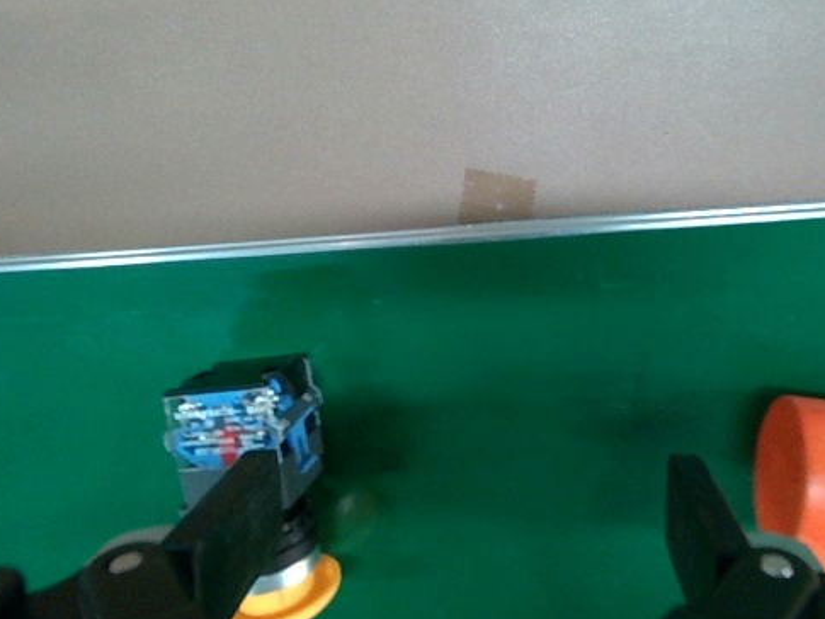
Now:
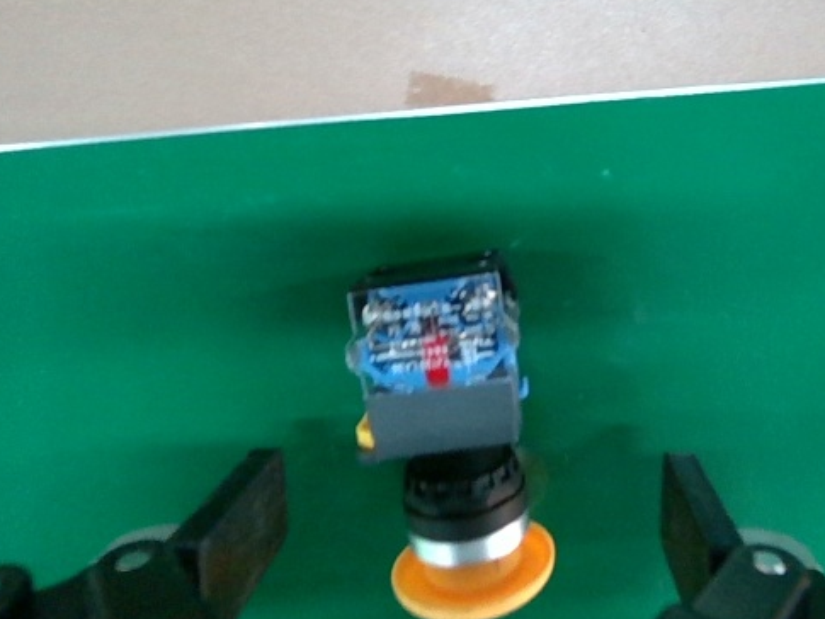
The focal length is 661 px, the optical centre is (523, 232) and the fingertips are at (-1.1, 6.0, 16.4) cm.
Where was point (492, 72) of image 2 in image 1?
[536, 168]
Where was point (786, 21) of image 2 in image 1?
[796, 125]
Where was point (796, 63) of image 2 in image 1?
[803, 161]
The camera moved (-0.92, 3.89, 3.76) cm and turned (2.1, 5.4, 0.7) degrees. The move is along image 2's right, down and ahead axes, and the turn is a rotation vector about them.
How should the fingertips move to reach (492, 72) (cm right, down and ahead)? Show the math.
Match in image 1: (536, 168)
Lens distortion: small
With the camera's turn undone = (536, 168) rotated by (-2.1, -5.4, -0.7) degrees = (473, 192)
Parallax in y = 192 - 72 = 120 px
Pixels from centre = 192 - 232 = -40 px
Depth = (focal length × move down - pixels from centre × move ahead) / parallax = (661 × 3.89 - (-40) × 3.76) / 120 = (2571.29 - (-150.4)) / 120 = 2721.69 / 120 = 22.7 cm
Right of the camera = (x - centre x) × depth / focal length = (492 - 523) × 22.7 / 661 = -1.1 cm
Down from the camera = (y - centre y) × depth / focal length = (72 - 232) × 22.7 / 661 = -5.5 cm
From the fingertips = (right, down, depth) - fingertips = (-1.1, -5.5, 22.7) - (-1.1, 6.0, 16.4) = (0.0, -11.5, 6.3) cm
If I closed now, would that point be between the fingertips? no
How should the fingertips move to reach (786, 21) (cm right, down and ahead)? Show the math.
Match in image 1: (796, 125)
Lens distortion: small
With the camera's turn undone = (796, 125) rotated by (-2.1, -5.4, -0.7) degrees = (723, 150)
Parallax in y = 150 - 21 = 129 px
Pixels from centre = 150 - 232 = -82 px
Depth = (focal length × move down - pixels from centre × move ahead) / parallax = (661 × 3.89 - (-82) × 3.76) / 129 = (2571.29 - (-308.32)) / 129 = 2879.61 / 129 = 22.3 cm
Right of the camera ≈ 9.0 cm
Down from the camera ≈ -7.2 cm
From the fingertips = (right, down, depth) - fingertips = (9.0, -7.2, 22.3) - (-1.1, 6.0, 16.4) = (10.1, -13.2, 5.9) cm
If I closed now, would that point be between the fingertips? no
